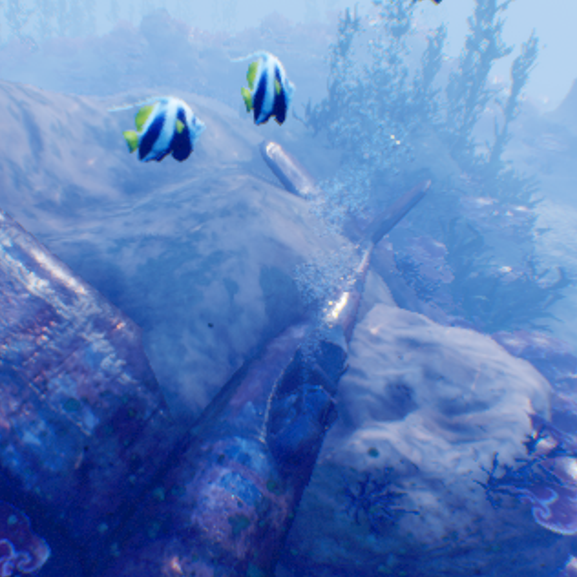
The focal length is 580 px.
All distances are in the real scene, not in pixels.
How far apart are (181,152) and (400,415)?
15.4 ft

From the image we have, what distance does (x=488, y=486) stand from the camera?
6.69m

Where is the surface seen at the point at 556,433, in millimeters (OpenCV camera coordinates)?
(3100, 1686, 7307)

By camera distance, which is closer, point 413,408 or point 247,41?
point 413,408

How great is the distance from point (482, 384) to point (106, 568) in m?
5.26

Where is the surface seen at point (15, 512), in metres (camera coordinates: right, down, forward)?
(-2.44, 1.98, 5.08)

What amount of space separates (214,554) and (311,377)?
8.48 feet

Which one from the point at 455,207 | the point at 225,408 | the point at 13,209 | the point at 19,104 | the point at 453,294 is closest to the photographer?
the point at 225,408

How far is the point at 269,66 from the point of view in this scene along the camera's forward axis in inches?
156

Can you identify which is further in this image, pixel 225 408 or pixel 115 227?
pixel 115 227

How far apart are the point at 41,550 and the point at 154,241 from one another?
4.33 meters

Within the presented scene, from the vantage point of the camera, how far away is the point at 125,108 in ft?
37.9

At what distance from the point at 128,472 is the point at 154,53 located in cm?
2251

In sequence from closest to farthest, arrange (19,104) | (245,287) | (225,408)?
(225,408) → (245,287) → (19,104)

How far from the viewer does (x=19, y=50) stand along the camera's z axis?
77.4 feet

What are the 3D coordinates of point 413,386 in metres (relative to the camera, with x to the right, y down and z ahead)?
(1.59, 1.26, 7.90)

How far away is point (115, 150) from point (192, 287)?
464 cm

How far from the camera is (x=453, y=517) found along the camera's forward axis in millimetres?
6596

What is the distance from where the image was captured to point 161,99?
433cm

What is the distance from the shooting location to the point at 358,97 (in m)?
15.5

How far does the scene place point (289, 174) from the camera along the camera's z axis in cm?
1053

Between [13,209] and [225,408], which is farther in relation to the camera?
[13,209]

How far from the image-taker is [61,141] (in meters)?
10.1
